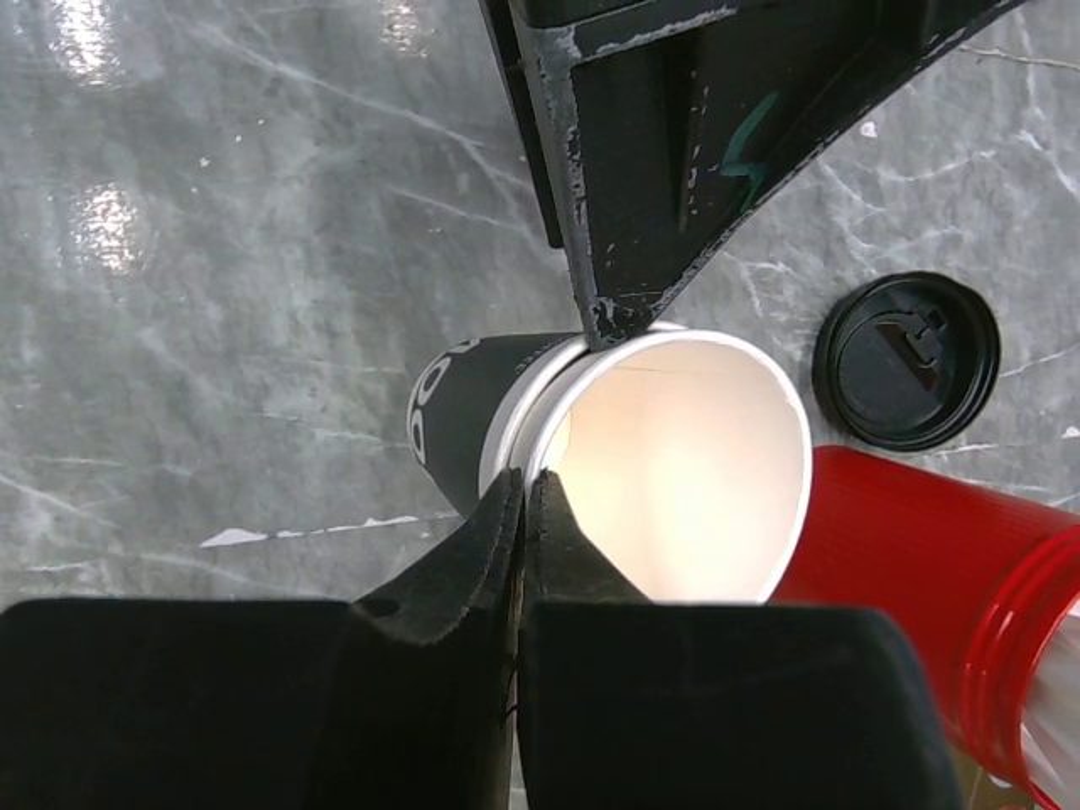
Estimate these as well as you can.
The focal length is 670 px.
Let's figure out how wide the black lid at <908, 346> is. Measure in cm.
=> 9.6 cm
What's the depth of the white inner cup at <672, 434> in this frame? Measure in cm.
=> I'd say 19.9 cm.
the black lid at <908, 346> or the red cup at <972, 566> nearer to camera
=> Should be the red cup.
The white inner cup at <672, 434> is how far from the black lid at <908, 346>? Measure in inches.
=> Roughly 8.4 in.
